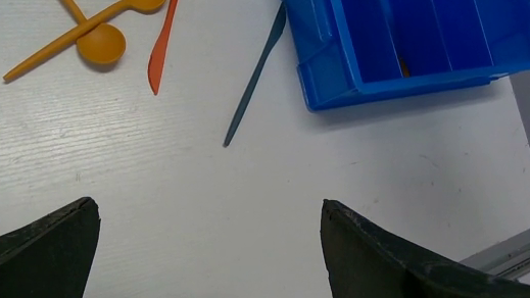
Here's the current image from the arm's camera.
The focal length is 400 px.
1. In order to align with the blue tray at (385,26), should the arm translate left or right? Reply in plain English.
Horizontally, the blue tray is offset from the gripper to the right.
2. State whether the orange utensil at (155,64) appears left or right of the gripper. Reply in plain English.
To bring the tool in line with the orange utensil at (155,64), nudge it left.
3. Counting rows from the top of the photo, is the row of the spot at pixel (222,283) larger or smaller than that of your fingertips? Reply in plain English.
The row number is larger for the spot at pixel (222,283).
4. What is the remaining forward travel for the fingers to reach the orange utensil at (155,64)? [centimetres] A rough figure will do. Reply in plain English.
The axial distance from the jaws to the orange utensil at (155,64) is 23 cm.
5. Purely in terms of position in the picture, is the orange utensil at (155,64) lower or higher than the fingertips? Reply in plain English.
The orange utensil at (155,64) is higher in the picture.
